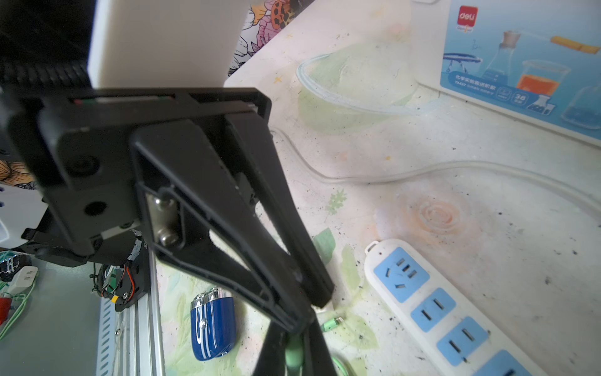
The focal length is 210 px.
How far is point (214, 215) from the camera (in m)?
0.073
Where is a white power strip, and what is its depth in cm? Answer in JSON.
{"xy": [439, 309], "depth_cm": 17.1}
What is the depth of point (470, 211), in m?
0.214
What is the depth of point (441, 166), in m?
0.235
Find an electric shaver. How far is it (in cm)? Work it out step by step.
Location: (212, 322)
Opposite edges: (191, 325), (235, 322)
Apparent size = √((235 - 191)² + (325 - 322)²) = 44 px
True size ≈ 5.3 cm
Depth = focal length × true size / apparent size = 210 × 5.3 / 44 = 25.3 cm
